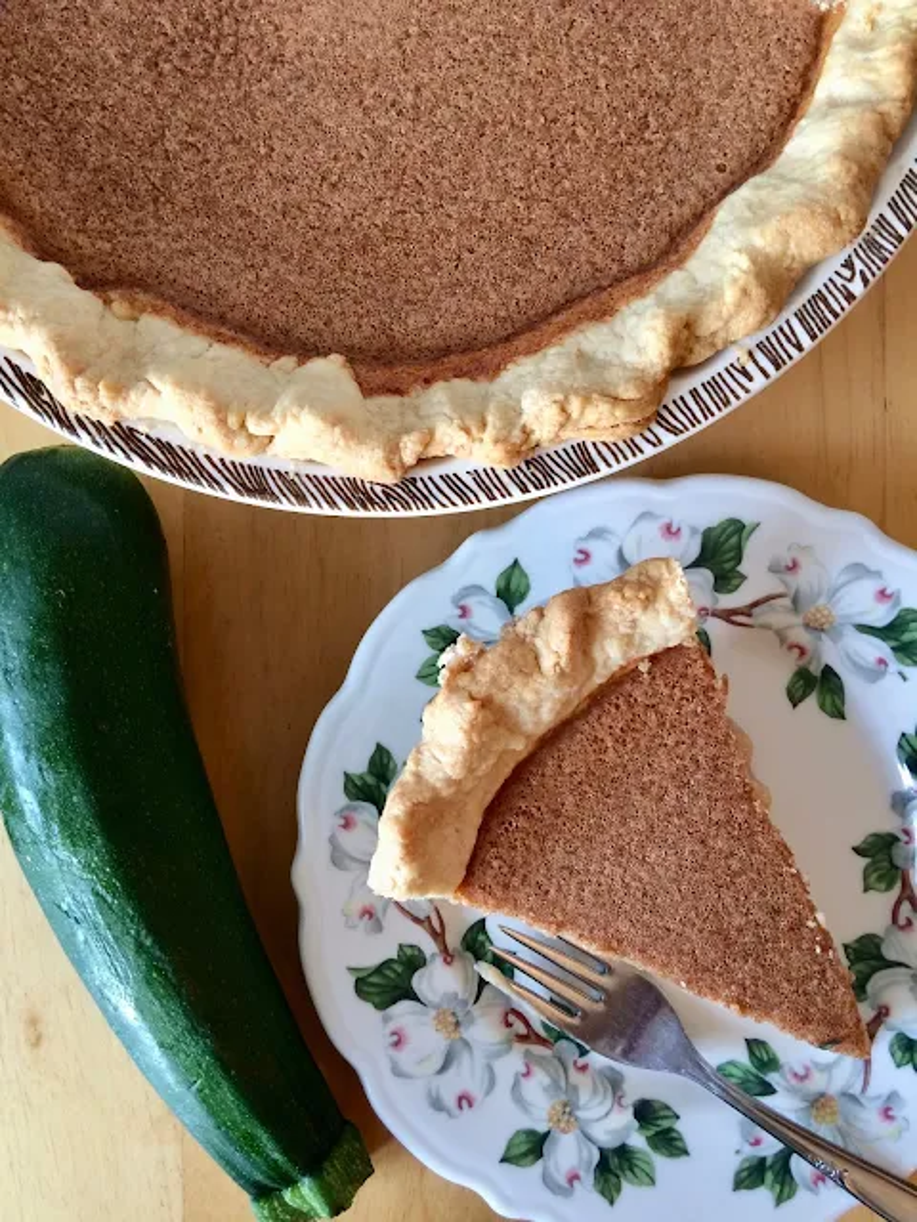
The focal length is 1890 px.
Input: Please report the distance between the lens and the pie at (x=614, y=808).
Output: Estimated at 43.5cm.
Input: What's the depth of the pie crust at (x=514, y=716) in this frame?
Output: 41.8cm.
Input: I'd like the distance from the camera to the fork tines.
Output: The fork tines sits about 44.1cm away.
